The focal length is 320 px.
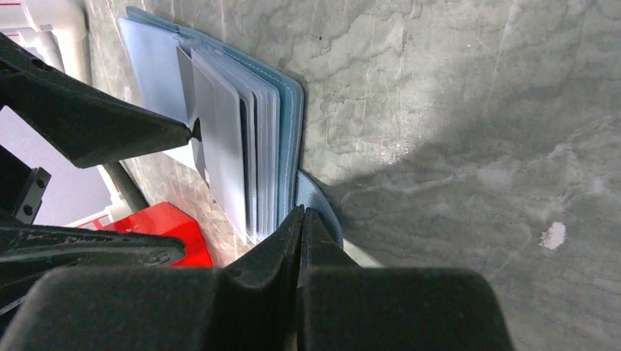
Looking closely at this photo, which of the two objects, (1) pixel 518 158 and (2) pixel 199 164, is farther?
(2) pixel 199 164

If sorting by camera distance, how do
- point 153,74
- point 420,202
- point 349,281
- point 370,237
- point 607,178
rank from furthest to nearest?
point 153,74
point 370,237
point 420,202
point 607,178
point 349,281

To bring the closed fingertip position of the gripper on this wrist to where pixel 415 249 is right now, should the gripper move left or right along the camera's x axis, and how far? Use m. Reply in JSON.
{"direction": "right", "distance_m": 0.041}

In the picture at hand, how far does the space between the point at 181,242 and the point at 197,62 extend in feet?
0.29

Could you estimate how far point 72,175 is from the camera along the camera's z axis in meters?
0.70

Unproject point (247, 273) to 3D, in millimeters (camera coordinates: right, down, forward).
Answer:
(-16, 23, 73)

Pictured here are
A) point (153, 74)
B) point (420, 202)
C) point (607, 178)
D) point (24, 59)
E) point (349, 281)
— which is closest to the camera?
point (349, 281)

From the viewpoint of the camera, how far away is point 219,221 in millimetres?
270

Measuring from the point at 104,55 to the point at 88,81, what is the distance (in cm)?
15.3

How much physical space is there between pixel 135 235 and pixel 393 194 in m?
0.11

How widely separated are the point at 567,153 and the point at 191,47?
0.17 meters

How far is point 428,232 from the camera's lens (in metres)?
0.11

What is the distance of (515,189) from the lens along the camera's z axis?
0.264 feet

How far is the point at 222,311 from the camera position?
0.04 m

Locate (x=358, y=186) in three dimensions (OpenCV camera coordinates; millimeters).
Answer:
(16, 5, 124)

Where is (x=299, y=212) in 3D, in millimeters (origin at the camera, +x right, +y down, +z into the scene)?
(-7, 16, 134)

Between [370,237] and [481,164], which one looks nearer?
[481,164]

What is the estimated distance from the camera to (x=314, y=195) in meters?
0.14

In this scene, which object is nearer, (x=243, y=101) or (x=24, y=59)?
(x=243, y=101)

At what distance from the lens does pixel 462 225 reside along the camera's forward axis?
96 mm

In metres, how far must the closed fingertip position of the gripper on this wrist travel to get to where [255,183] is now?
0.03

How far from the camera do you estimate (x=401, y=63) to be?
0.298 ft

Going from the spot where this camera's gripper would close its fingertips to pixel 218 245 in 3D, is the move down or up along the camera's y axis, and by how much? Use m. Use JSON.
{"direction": "down", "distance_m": 0.048}

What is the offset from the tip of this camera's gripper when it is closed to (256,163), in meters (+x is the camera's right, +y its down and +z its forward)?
(-0.022, -0.024, 0.001)

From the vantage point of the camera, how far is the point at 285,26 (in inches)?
4.77

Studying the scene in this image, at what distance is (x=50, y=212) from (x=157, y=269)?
869mm
